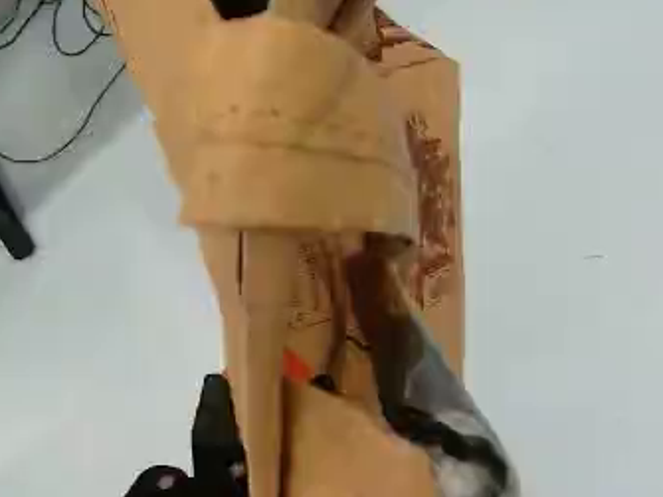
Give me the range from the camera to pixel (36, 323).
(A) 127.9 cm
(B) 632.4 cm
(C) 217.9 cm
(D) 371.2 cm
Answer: (A)
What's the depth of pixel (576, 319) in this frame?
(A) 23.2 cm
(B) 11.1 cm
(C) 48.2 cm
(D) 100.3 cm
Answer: (D)
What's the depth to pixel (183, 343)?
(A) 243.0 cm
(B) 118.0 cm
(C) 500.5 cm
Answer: (B)
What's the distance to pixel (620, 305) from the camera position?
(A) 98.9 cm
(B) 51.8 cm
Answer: (A)
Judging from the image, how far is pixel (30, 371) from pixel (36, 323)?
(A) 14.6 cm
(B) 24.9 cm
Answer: (A)
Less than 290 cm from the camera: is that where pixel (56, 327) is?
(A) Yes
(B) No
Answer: (A)
